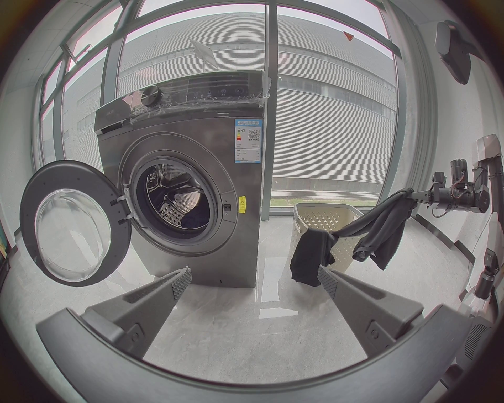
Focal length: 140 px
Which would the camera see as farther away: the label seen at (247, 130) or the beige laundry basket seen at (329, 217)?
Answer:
beige laundry basket
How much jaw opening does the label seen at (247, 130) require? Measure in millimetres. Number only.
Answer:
67
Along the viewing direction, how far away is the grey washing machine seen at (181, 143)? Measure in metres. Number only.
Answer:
0.323
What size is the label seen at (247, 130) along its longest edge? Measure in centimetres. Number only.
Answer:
10.9
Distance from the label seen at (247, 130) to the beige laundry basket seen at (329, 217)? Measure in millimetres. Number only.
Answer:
695
